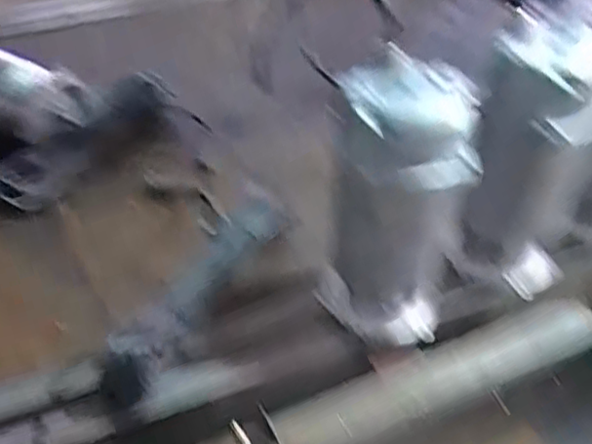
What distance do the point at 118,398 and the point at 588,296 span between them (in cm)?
66.2

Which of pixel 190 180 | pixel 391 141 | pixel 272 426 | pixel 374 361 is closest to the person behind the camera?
pixel 391 141

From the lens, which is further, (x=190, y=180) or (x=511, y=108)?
(x=190, y=180)

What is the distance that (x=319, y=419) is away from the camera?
2.268ft

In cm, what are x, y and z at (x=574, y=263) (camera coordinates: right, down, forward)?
(38.3, 5.8, 93.0)

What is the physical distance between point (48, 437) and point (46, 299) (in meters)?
0.305

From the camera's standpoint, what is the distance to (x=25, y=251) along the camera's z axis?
0.917 metres

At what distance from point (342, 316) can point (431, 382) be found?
0.395 ft

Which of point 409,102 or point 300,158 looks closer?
point 409,102

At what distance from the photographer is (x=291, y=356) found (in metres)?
0.754

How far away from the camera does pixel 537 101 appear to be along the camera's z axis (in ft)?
2.315

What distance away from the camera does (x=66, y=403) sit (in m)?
0.684

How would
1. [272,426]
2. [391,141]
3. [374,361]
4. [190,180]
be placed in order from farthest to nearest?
[190,180] → [374,361] → [272,426] → [391,141]

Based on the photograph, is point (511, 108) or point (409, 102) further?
point (511, 108)

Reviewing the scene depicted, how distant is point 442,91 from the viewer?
2.036 feet

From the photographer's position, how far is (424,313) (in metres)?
0.793

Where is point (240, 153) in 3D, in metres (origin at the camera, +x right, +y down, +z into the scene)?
(-0.083, -0.102, 0.974)

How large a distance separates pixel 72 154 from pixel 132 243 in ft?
0.591

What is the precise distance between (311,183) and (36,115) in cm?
45.2

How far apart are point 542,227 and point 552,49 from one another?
20.6 centimetres

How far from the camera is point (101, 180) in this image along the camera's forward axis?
38.34 inches

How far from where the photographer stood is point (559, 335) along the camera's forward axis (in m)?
0.782

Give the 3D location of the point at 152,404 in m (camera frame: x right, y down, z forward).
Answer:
(-0.154, 0.197, 0.697)
